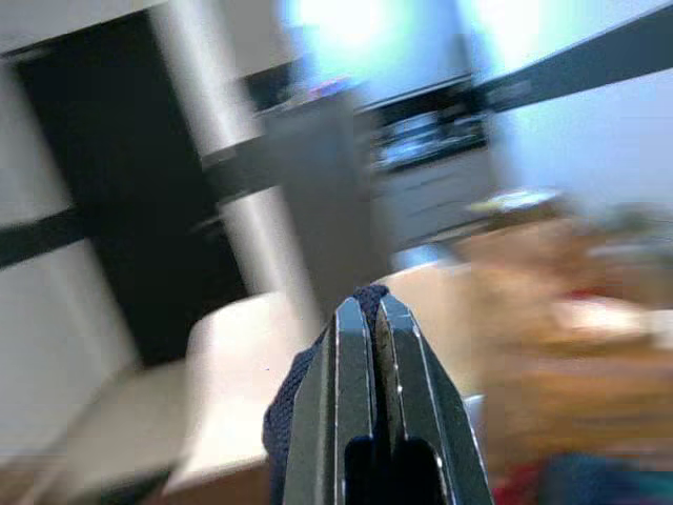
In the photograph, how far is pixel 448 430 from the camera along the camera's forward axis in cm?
7.0

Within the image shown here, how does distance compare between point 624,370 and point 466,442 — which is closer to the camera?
point 466,442

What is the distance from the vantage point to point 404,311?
0.10m

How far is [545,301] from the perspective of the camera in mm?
396

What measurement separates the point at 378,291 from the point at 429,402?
0.04m

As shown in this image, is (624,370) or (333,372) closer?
(333,372)

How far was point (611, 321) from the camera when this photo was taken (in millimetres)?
347

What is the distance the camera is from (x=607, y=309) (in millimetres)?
360

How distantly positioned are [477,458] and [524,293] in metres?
0.39

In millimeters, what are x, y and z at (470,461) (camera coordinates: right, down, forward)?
(20, 32, 65)

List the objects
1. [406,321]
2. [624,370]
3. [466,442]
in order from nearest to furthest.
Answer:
[466,442]
[406,321]
[624,370]

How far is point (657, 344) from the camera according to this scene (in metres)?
0.31

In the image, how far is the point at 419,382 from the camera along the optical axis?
0.248ft

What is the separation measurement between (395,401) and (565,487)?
1.176 feet

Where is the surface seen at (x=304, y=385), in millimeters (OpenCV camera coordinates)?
(-6, 25, 78)

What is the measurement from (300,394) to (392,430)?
18 millimetres

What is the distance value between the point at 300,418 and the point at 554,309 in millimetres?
373

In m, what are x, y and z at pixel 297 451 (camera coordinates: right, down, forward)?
(-0.007, 0.032, 0.068)

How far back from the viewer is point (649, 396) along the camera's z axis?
31.5 centimetres

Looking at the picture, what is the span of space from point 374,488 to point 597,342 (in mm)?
314

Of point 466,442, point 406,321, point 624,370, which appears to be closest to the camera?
point 466,442

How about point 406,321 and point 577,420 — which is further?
point 577,420

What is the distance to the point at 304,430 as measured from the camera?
2.77 inches
